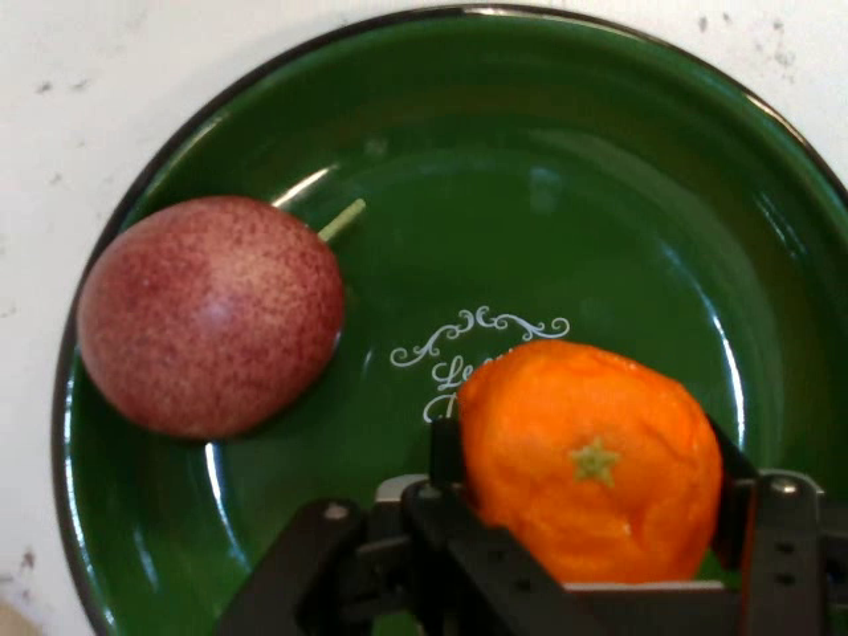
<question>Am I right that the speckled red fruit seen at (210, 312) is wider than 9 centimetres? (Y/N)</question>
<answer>N</answer>
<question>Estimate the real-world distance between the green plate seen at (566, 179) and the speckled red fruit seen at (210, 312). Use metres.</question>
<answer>I get 0.12 metres.</answer>
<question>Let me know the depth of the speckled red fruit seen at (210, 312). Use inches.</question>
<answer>It's roughly 7 inches from the lens.</answer>
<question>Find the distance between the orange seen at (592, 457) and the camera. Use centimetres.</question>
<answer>It's roughly 15 centimetres from the lens.</answer>
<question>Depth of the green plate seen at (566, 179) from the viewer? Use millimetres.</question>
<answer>245 millimetres, roughly.</answer>
